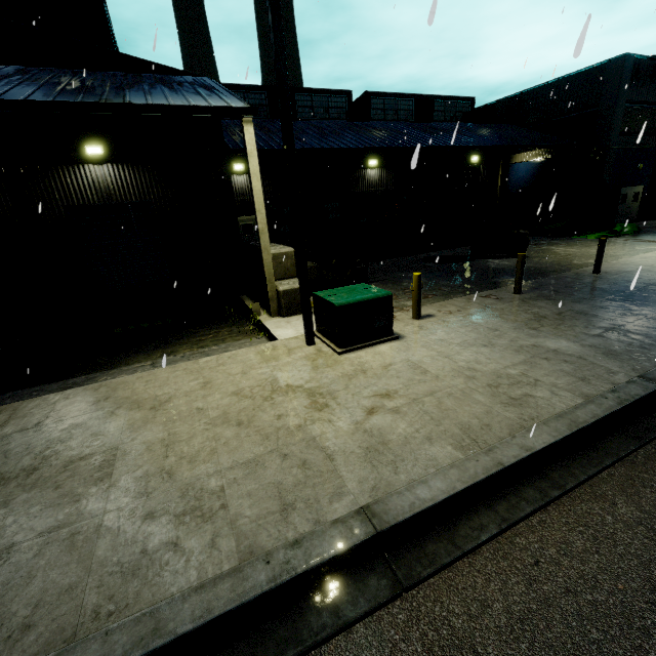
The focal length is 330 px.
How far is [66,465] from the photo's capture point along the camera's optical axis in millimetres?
4344

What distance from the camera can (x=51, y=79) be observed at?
9094 mm

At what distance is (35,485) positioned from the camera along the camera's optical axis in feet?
13.3

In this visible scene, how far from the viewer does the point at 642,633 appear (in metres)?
2.47

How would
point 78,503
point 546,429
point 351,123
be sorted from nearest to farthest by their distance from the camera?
1. point 78,503
2. point 546,429
3. point 351,123

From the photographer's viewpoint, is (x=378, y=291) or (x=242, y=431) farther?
(x=378, y=291)

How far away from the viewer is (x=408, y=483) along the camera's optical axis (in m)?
3.62

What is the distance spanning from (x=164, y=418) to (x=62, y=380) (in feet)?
17.1

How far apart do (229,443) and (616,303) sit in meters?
9.79

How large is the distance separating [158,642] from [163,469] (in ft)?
6.43

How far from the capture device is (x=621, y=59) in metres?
19.8

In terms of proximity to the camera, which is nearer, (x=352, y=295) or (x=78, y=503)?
(x=78, y=503)

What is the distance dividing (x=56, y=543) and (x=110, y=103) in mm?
8385

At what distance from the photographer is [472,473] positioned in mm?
3656

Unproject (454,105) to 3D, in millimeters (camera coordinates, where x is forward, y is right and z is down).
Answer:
(27750, 10710, -18861)

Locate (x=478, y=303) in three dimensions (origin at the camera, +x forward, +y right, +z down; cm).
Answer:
(927, 425, -68)

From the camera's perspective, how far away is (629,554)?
3004 mm

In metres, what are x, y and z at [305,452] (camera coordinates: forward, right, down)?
(4.21, -0.28, 1.60)

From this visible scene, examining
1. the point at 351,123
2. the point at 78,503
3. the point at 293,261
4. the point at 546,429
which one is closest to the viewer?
the point at 78,503

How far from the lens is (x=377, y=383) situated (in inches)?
223

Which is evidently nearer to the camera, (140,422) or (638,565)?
(638,565)

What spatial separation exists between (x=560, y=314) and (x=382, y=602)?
25.8ft

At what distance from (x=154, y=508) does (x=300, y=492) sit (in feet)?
5.26
